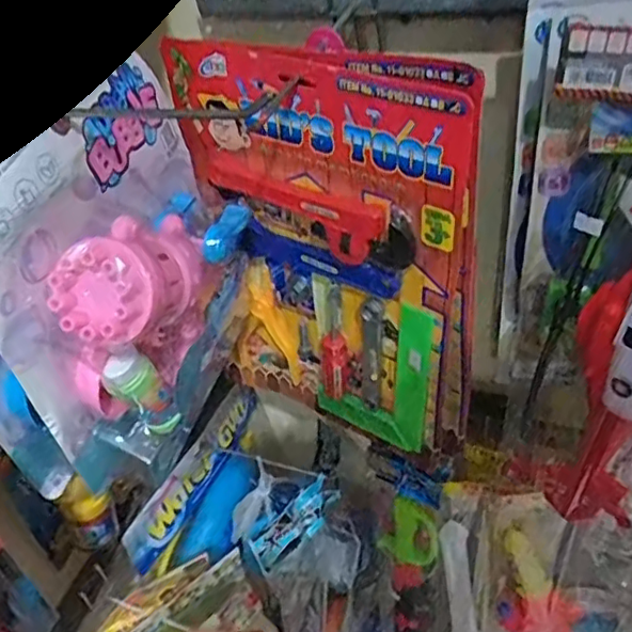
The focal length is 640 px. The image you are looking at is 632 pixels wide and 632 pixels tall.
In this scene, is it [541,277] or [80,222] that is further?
[541,277]

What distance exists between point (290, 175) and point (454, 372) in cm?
22.0

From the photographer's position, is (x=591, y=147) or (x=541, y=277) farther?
(x=541, y=277)

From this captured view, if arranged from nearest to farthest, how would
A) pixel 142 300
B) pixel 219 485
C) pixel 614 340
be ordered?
pixel 142 300, pixel 614 340, pixel 219 485

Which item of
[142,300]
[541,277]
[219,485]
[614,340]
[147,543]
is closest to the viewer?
[142,300]

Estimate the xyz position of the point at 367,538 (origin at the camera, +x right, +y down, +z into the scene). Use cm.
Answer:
(7.0, 30.1, 86.7)

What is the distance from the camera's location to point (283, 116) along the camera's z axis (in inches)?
18.34

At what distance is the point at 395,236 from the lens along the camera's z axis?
45.9 centimetres

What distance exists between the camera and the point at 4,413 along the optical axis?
1.520 ft

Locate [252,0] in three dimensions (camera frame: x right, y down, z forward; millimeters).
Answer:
(-54, -268, 546)

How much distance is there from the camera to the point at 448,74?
395 mm

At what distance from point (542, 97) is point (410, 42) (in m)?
0.151

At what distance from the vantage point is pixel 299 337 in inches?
24.39

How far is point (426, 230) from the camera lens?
0.451 m

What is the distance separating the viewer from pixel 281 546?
2.531ft

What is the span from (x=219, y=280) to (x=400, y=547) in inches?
19.19

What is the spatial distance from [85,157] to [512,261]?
0.367 metres

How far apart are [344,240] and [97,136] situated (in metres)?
0.187

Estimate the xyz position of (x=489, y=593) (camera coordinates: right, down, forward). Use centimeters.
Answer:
(22.9, 36.6, 84.8)

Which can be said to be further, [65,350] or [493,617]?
[493,617]

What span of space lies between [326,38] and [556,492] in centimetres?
44.4

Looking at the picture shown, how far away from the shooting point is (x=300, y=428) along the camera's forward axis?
100.6 centimetres

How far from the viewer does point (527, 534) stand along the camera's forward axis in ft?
2.523
